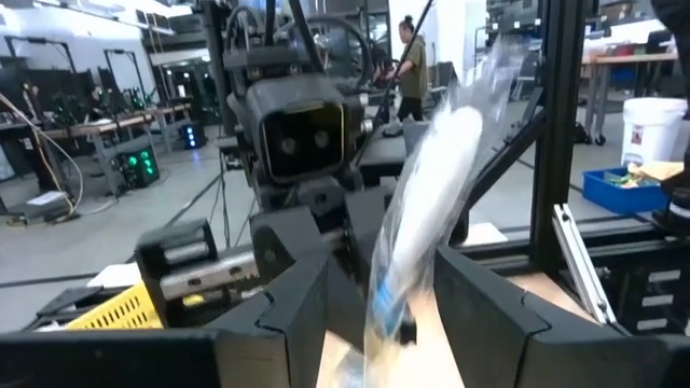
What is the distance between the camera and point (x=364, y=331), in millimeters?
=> 126
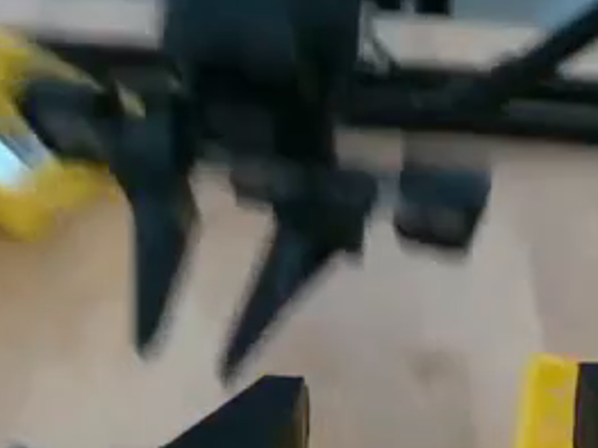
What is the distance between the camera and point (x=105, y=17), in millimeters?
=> 669
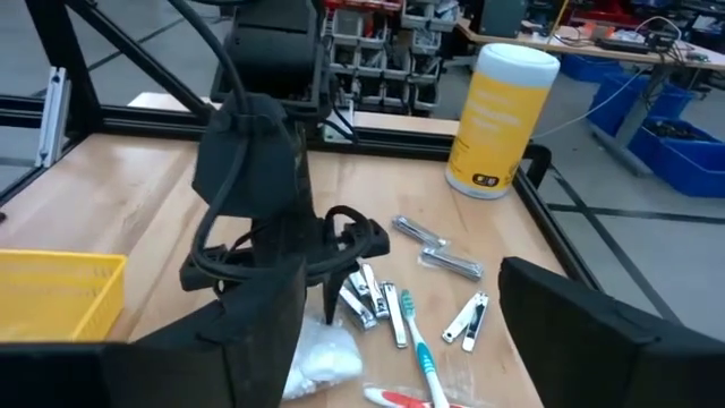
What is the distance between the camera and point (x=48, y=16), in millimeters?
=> 505
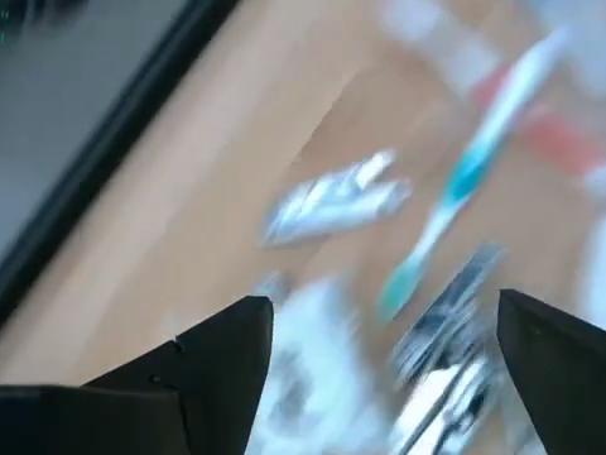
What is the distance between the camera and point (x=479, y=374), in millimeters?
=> 172
